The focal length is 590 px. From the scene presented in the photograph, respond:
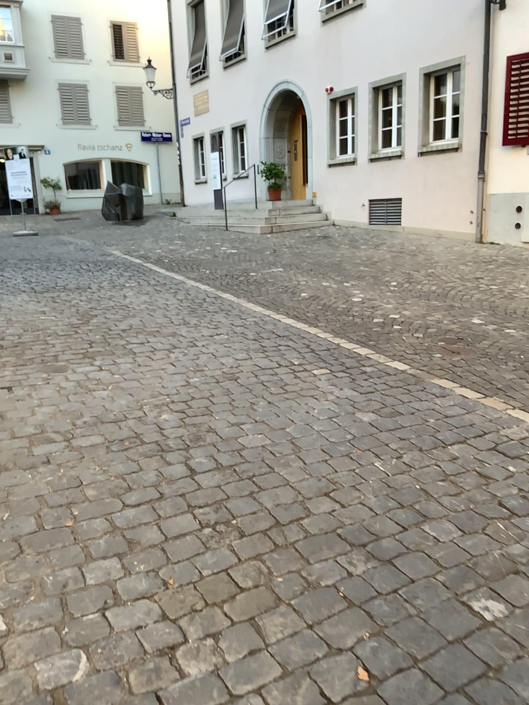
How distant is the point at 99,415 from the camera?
3.29m

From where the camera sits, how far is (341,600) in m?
1.93

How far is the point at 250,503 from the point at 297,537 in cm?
29

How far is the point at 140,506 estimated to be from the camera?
2.42 metres

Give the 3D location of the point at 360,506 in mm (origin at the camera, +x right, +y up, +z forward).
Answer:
(414, -688, 2506)

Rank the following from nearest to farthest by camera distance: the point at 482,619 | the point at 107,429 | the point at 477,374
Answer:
the point at 482,619, the point at 107,429, the point at 477,374

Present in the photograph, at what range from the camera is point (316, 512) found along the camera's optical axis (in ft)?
8.02

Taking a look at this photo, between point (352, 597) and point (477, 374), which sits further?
point (477, 374)

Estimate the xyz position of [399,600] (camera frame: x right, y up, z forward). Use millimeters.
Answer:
(447, -840, 1938)

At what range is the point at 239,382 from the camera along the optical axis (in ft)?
13.0

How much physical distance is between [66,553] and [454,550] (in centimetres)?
143

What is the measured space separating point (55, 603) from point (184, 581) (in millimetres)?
414

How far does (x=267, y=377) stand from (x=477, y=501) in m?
1.81

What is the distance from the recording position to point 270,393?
378cm

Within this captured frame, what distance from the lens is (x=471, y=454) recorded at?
121 inches

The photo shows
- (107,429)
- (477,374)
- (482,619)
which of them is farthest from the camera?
(477,374)

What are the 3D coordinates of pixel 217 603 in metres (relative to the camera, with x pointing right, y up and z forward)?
(-0.15, -0.83, 1.90)

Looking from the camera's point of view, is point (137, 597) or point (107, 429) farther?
point (107, 429)

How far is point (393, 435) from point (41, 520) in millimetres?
1858

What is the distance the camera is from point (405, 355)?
472cm

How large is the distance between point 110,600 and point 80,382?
2.11 metres

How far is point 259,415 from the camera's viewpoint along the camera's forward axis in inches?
135
